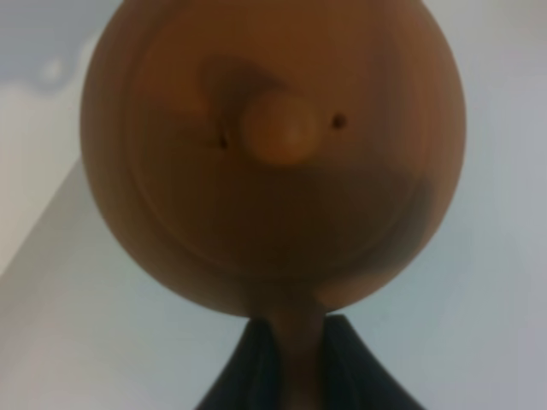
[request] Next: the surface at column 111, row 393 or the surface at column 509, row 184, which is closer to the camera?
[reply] the surface at column 509, row 184
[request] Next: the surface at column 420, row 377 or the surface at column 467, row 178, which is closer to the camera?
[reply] the surface at column 467, row 178
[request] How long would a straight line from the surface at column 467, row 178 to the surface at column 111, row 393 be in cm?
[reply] ~26.9 centimeters
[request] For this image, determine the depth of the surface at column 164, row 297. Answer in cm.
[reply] ~34.2 centimeters
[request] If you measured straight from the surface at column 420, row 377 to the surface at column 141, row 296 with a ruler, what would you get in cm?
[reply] ~19.1 centimeters
